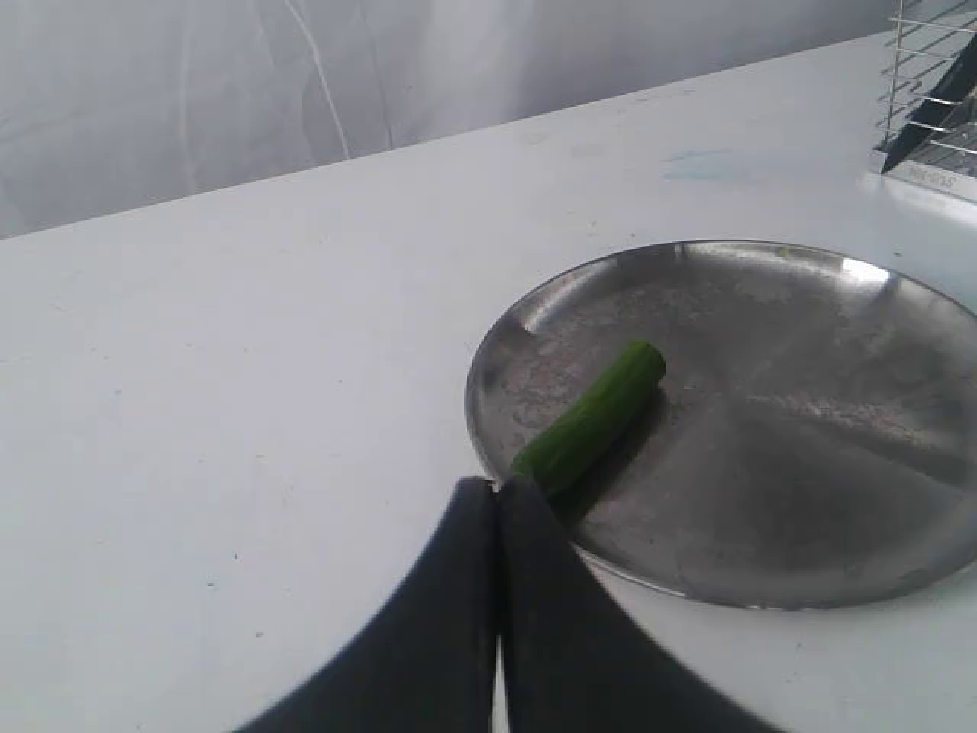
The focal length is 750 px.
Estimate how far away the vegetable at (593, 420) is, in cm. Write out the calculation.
True size ≈ 2.5 cm
Edge pixels: (576, 402), (614, 441)
Apparent size = √((614 - 576)² + (441 - 402)²) = 54 px
Distance = focal length × true size / apparent size = 750 × 2.5 / 54 = 34.7 cm
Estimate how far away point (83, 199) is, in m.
0.750
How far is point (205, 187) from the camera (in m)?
0.774
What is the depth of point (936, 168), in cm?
52.7
